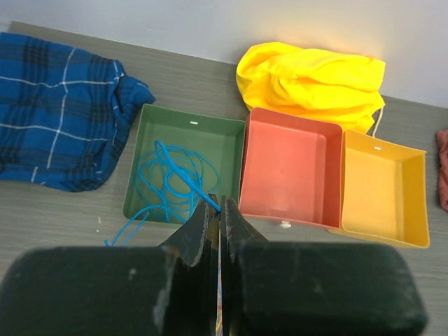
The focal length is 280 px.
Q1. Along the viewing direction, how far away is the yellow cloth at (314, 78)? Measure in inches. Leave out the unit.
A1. 19.1

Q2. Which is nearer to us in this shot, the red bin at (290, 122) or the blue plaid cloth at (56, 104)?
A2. blue plaid cloth

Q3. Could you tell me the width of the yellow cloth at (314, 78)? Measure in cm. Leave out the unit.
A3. 12.5

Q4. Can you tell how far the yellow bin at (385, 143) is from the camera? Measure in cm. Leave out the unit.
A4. 55.4

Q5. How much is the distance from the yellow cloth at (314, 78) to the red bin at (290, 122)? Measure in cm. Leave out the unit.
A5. 9.3

